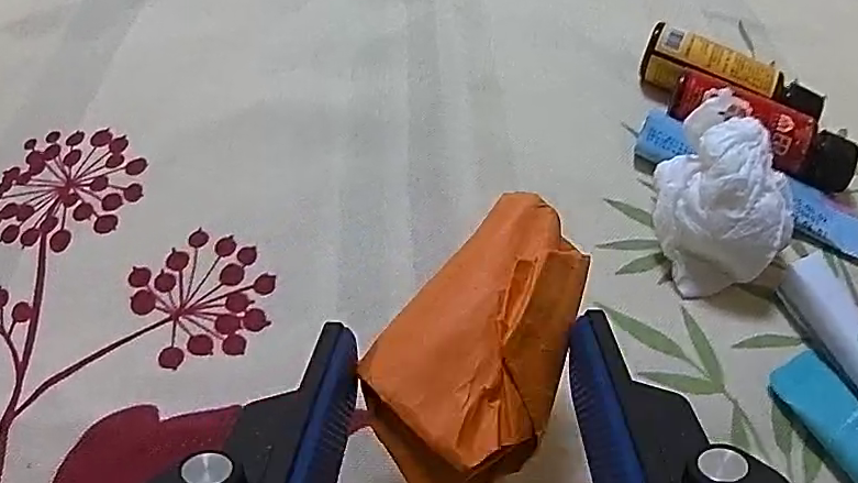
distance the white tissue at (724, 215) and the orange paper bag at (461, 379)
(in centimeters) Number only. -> 9.7
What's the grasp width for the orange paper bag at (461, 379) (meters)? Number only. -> 0.031
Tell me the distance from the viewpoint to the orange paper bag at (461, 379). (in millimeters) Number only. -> 107
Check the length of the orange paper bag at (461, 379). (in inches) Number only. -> 2.0
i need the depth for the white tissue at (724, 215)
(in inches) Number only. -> 6.7
